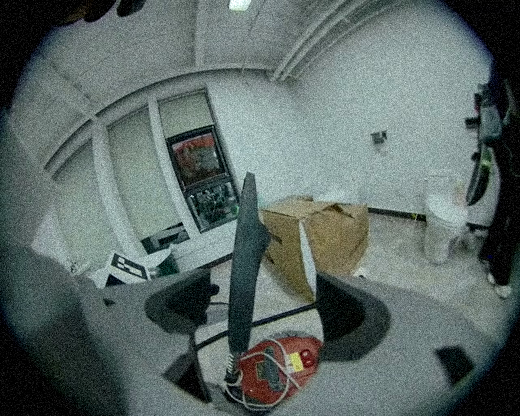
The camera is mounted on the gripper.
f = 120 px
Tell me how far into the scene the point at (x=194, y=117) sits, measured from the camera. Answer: 4.5 ft
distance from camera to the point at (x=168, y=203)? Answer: 4.6 ft
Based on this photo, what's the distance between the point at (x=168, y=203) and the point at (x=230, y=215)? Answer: 2.9 ft
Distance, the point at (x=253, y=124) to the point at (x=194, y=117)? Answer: 2.8 ft
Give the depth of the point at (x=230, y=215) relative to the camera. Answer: 5.9 ft
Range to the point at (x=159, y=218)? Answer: 4.5 ft
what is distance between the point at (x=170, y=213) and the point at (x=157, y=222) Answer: 0.7 ft
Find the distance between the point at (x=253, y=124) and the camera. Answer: 4.9 ft
